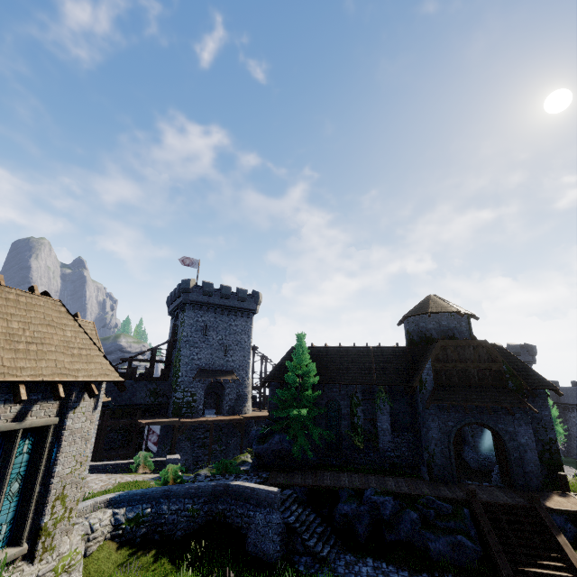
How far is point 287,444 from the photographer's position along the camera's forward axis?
20.4m

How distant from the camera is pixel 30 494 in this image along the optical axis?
9453 millimetres

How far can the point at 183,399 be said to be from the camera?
35188 millimetres

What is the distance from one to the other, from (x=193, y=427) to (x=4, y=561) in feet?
102

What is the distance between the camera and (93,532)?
12258 mm

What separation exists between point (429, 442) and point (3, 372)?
72.7 ft

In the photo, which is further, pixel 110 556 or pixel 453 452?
pixel 453 452

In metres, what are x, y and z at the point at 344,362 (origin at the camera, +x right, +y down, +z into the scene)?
(4.95, 6.53, 25.33)

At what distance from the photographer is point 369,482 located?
59.4 feet

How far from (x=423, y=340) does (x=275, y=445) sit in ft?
48.4

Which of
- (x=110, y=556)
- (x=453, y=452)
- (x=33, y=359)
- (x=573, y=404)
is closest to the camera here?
(x=33, y=359)

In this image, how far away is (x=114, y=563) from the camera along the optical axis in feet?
40.4

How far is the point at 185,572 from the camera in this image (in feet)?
40.3

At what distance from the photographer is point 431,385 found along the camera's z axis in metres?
20.1

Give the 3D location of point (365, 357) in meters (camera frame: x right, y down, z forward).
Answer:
(6.78, 6.07, 25.38)

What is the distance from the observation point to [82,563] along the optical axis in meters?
10.7

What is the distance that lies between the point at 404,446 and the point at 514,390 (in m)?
8.51

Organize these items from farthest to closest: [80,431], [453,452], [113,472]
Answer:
[113,472] > [453,452] > [80,431]

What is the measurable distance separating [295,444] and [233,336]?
22.2m

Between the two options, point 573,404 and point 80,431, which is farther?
point 573,404

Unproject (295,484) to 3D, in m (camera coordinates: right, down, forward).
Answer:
(0.41, 11.87, 17.47)

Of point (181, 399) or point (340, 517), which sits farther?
point (181, 399)

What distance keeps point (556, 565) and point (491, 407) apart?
311 inches
